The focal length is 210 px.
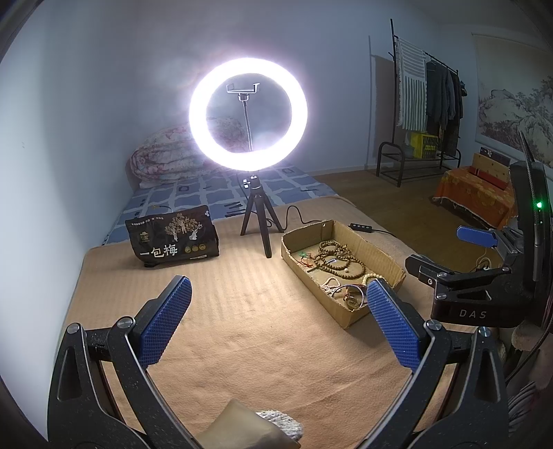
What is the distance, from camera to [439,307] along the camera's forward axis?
10.0 centimetres

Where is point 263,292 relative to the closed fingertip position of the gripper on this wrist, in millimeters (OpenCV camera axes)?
(-28, 124, 308)

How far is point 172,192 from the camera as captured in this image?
1013 mm

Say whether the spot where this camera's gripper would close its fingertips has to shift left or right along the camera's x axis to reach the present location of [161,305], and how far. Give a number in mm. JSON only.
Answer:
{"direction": "left", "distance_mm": 53}

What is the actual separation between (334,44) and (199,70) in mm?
1273

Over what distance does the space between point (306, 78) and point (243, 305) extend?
6.127 feet

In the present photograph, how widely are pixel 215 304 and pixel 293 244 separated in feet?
0.793

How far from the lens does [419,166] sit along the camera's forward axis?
2280 mm

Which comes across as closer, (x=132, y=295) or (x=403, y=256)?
(x=132, y=295)

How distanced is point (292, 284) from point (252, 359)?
7.69 inches

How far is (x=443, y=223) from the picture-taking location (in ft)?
3.961

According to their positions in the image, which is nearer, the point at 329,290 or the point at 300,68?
the point at 329,290

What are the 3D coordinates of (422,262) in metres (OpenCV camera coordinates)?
(0.124, 0.038, 0.149)

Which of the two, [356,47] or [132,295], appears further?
[356,47]

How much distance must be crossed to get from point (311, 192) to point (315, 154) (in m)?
1.200

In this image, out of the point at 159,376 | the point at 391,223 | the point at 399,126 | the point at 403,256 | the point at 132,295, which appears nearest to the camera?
the point at 159,376

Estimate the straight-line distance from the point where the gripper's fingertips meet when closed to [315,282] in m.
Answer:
0.270

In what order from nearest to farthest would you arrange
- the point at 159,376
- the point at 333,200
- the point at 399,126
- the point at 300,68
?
1. the point at 159,376
2. the point at 333,200
3. the point at 300,68
4. the point at 399,126

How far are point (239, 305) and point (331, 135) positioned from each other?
192.6 cm

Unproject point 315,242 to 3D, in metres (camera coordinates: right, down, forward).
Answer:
(0.103, 0.065, 0.566)

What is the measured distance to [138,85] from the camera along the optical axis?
1100 mm

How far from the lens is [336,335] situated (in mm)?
332

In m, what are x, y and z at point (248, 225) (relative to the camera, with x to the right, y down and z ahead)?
(-0.091, 0.024, 0.679)

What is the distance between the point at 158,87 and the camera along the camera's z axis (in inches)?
46.45

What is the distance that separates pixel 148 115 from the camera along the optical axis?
1248 millimetres

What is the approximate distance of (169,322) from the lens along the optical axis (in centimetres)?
8.3

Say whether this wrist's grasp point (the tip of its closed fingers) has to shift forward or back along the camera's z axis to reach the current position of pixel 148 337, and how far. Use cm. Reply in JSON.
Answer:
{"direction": "back", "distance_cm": 6.6}
